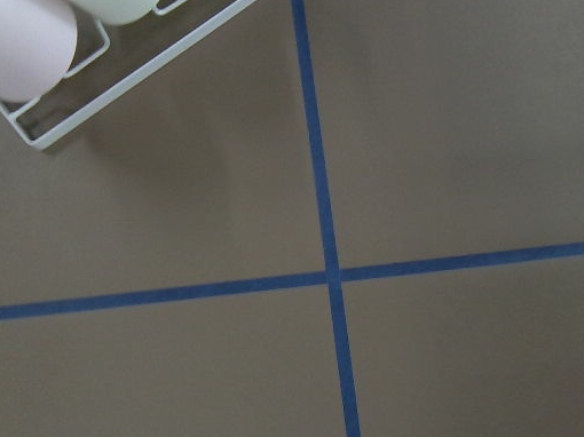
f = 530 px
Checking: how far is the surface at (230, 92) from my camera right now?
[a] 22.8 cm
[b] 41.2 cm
b
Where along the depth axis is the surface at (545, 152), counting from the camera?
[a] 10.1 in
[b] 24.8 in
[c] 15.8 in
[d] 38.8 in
c
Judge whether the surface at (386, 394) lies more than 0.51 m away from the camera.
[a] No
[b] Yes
a
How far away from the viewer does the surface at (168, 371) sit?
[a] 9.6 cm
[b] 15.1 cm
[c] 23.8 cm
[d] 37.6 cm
d
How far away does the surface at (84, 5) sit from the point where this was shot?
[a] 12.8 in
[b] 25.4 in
a
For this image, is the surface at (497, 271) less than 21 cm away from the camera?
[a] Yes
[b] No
b
